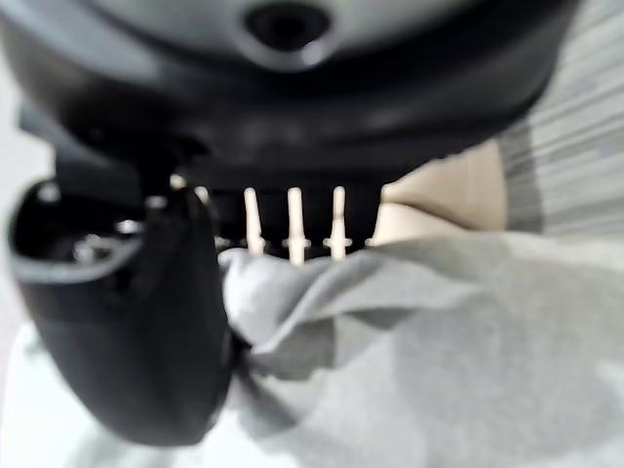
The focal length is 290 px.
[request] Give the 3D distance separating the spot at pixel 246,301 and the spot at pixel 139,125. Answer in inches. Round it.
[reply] 3
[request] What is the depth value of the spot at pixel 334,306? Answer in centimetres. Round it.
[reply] 12
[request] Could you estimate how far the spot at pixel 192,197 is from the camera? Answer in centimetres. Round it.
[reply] 7
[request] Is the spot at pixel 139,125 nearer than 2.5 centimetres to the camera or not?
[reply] no
